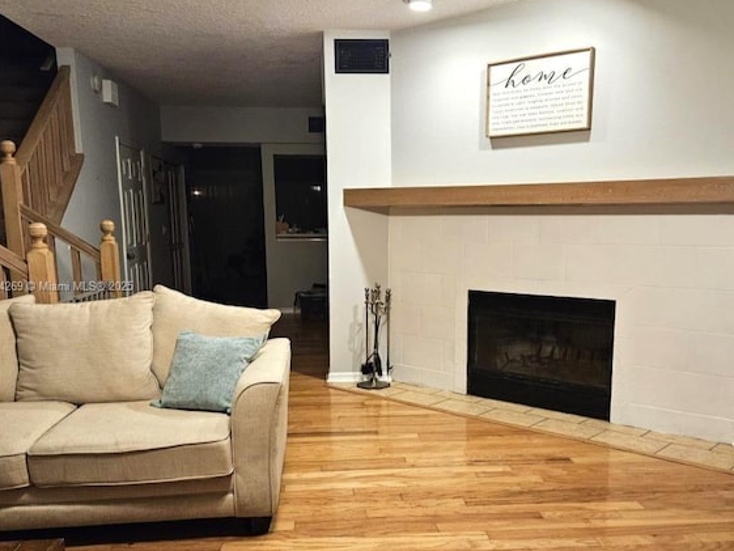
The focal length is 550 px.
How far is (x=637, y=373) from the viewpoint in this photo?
10.6ft

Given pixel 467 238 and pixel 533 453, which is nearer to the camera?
pixel 533 453

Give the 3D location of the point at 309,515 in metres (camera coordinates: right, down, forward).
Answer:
(-0.25, 1.03, 2.34)

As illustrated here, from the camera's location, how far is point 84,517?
2.11 m

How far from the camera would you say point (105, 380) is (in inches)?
102

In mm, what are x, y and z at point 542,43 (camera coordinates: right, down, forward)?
(1066, -1405, 3325)

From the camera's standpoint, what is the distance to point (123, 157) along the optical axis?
5.46 m

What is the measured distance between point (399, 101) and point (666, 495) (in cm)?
293

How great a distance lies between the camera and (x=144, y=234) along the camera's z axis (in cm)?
600

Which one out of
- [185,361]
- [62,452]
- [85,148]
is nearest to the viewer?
[62,452]

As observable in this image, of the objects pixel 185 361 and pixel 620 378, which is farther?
pixel 620 378

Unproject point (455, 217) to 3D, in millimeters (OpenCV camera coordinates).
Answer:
(627, -403, 3839)

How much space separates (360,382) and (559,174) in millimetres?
2054

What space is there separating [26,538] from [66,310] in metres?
1.00

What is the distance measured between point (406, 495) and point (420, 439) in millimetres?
655

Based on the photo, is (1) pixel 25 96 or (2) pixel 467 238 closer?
(2) pixel 467 238

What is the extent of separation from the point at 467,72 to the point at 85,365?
2852 millimetres

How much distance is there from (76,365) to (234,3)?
91.4 inches

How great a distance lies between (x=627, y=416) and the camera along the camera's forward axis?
3.27 metres

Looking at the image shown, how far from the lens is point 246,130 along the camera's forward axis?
6.92 metres

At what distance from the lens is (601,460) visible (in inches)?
111

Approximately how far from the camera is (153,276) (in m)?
6.34

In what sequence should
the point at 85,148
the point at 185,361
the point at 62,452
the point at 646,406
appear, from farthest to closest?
the point at 85,148 → the point at 646,406 → the point at 185,361 → the point at 62,452
